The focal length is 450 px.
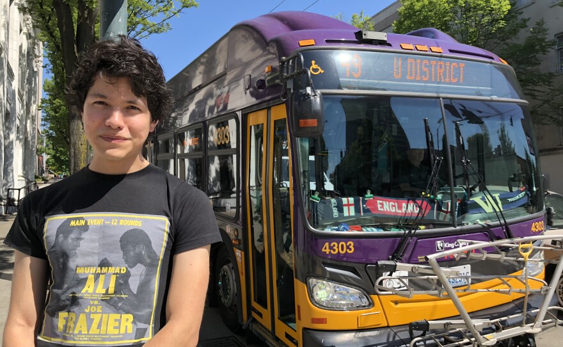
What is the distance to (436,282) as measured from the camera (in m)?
3.41

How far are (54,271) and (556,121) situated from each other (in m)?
22.3

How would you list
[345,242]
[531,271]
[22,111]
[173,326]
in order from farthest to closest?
[22,111] > [531,271] > [345,242] > [173,326]

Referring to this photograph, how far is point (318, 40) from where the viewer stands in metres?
3.69

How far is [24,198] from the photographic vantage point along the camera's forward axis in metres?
1.75

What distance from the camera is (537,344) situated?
4898mm

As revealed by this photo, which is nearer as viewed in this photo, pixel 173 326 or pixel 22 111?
pixel 173 326

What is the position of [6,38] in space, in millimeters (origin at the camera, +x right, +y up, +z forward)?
(-10891, 5338, 17938)

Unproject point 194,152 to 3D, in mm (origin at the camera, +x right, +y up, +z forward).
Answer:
(-1199, 286, 6215)

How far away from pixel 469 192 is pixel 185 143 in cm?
419

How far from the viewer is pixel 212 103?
18.3ft

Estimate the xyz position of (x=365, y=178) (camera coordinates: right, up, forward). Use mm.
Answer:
(657, -42, 3533)

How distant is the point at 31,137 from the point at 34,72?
4.76m

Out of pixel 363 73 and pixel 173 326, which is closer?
pixel 173 326

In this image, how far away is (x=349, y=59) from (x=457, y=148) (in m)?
1.15

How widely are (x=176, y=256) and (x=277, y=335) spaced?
2.60 m

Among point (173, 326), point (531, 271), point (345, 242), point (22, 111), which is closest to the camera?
point (173, 326)

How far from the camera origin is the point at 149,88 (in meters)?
1.68

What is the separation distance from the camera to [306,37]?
12.2ft

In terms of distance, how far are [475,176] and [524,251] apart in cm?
79

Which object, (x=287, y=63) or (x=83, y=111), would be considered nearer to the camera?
(x=83, y=111)

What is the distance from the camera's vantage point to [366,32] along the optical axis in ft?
12.5

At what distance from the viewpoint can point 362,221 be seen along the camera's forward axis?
344cm
